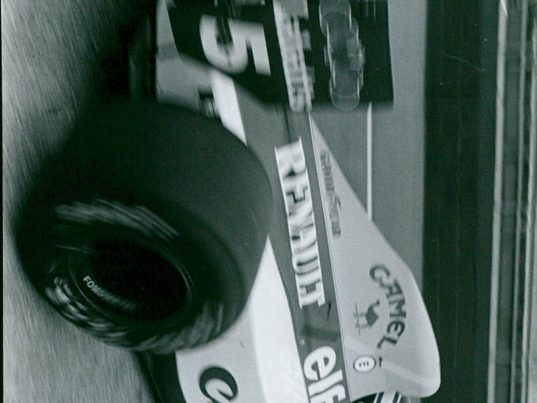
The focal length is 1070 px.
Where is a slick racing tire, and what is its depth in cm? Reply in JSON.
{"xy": [148, 228], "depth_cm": 325.1}
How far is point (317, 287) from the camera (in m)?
3.425
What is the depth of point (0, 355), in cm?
344.2
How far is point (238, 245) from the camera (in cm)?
329.7
